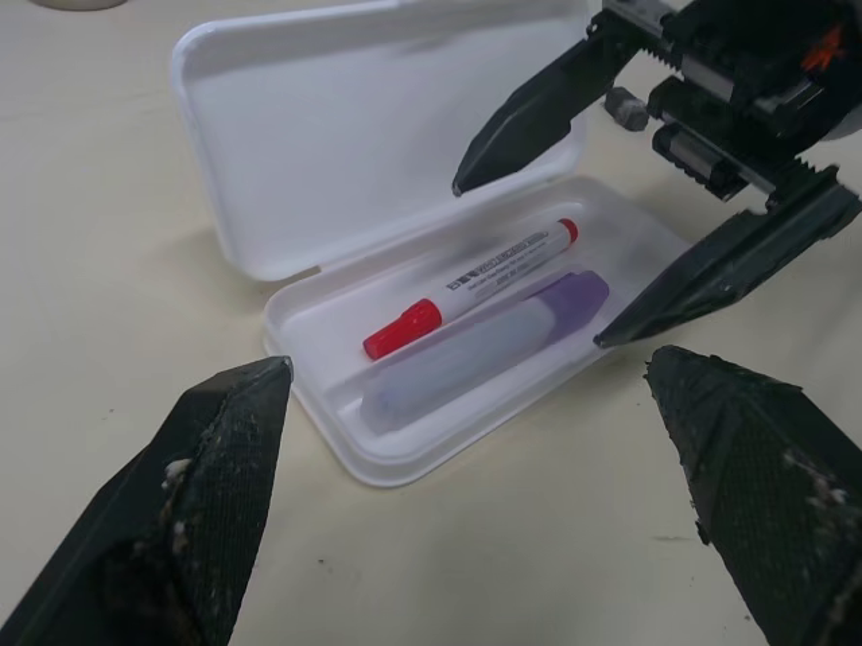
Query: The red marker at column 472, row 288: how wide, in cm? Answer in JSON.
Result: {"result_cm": 1.5}
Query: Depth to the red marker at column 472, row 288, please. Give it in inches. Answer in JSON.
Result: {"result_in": 9.3}
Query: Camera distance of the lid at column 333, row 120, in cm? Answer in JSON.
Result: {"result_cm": 20.3}
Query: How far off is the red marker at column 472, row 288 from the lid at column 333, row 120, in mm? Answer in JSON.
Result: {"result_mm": 90}
